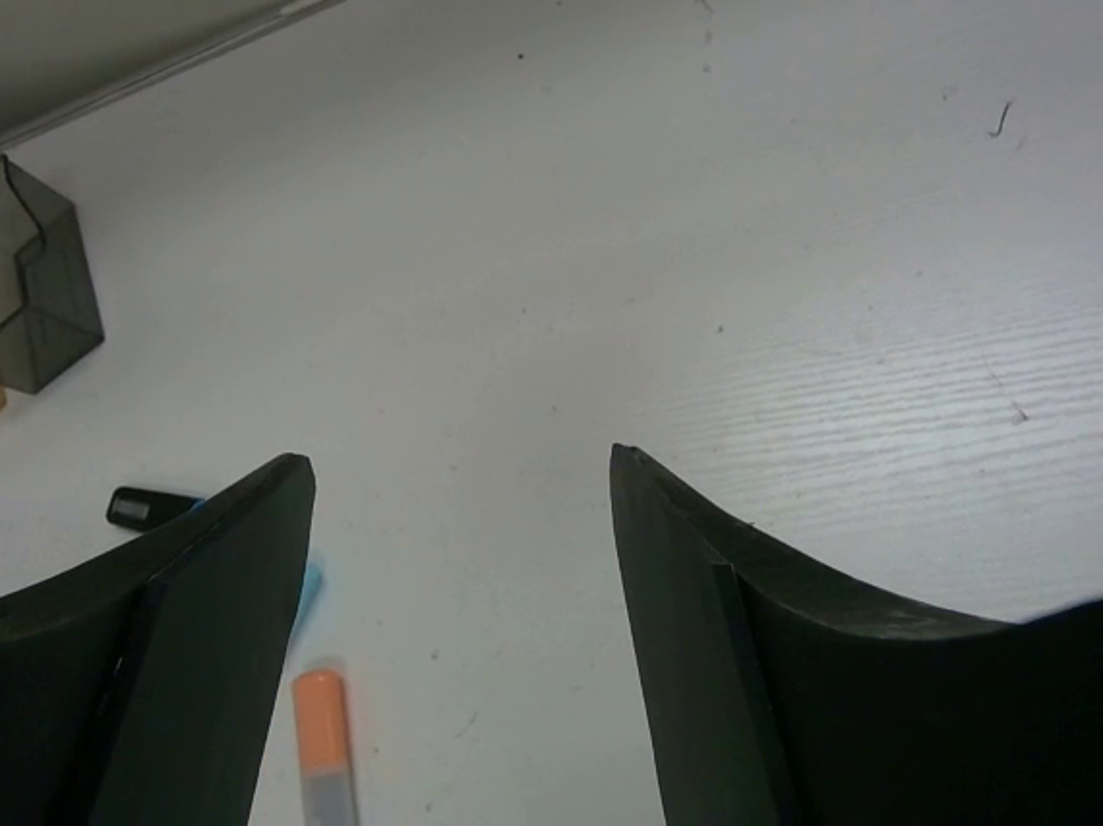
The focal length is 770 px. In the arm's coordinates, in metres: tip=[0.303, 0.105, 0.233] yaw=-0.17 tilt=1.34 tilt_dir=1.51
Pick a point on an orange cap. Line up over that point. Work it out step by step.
Orange cap: at (318, 689)
Spot straight below the gripper: (682, 606)
Offset right in the image: about -0.171 m
Offset up in the image: about -0.029 m
Image right, in the arm's axes = (cos(yaw), sin(yaw)) = (cos(-0.17), sin(-0.17)) = (0.986, -0.169)
Image up, in the arm's axes = (-sin(yaw), cos(yaw)) = (0.169, 0.986)
Move = offset right * image right + offset up * image up = -0.171 * (0.986, -0.169) + (-0.029) * (0.169, 0.986) = (-0.174, 0.000) m
New position = tip + move = (0.303, 0.105) + (-0.174, 0.000) = (0.129, 0.105) m
Distance to move = sqrt((-0.174)^2 + 0.000^2) = 0.174 m
Already lined up (within 0.02 m)? 0.174 >= 0.02, so no
